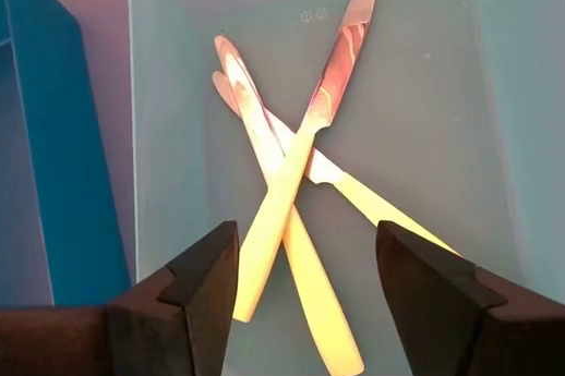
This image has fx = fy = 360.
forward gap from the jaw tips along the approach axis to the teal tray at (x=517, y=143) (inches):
3.5
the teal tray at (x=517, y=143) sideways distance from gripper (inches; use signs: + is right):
+4.7
